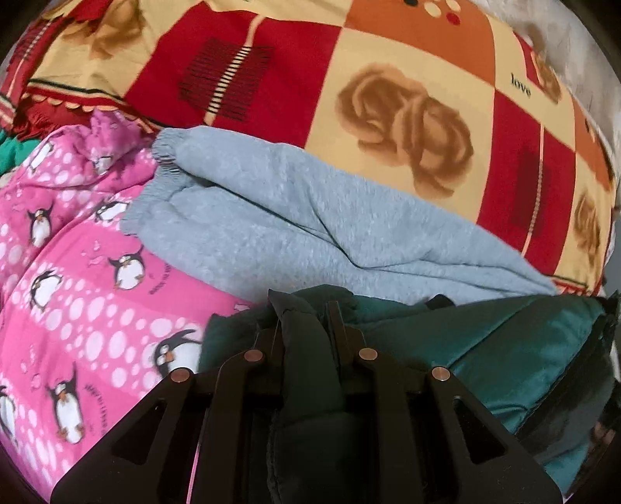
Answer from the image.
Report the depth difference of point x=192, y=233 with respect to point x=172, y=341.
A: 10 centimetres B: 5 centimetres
B
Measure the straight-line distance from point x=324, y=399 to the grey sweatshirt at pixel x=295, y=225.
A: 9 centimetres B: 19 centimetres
B
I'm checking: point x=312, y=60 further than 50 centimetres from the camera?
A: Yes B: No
B
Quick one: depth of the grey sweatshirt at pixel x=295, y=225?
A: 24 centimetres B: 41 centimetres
A
